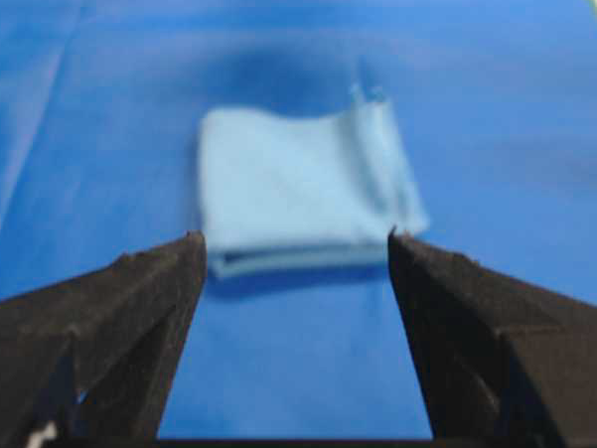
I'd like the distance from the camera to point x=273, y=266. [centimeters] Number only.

39.4

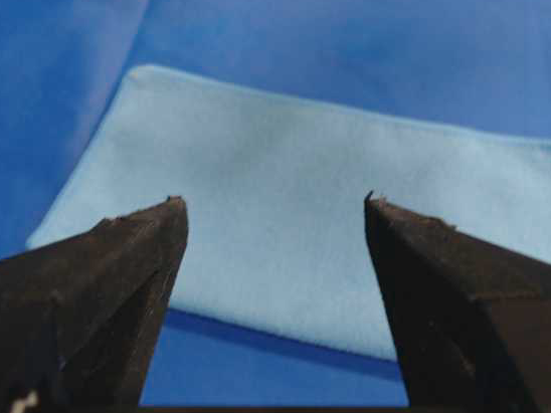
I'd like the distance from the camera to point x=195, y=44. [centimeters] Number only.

41.3

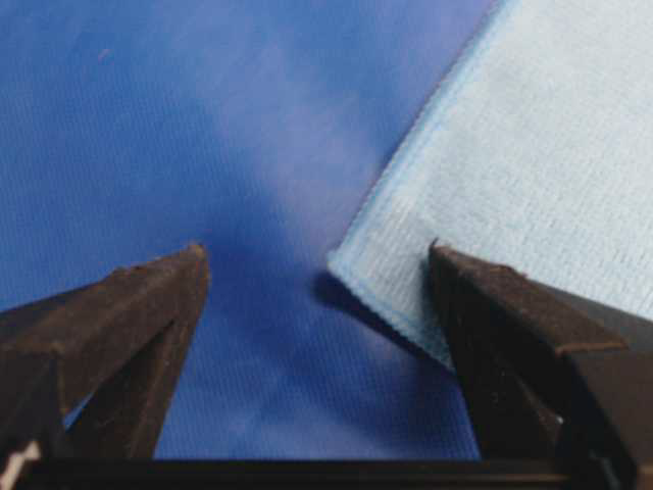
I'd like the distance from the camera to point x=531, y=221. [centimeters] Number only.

15.4

